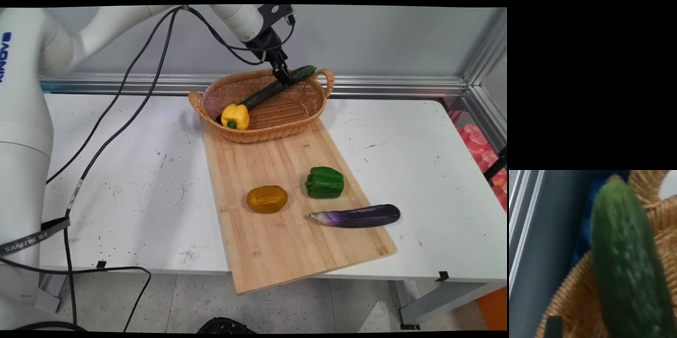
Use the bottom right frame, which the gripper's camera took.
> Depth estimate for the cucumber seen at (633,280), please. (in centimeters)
21.9 centimeters
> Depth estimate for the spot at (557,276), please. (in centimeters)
65.7 centimeters
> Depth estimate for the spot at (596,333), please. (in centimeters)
27.8 centimeters
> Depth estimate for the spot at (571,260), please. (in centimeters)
70.2 centimeters
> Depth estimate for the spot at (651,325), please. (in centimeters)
21.7 centimeters
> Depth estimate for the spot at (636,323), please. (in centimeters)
21.8 centimeters
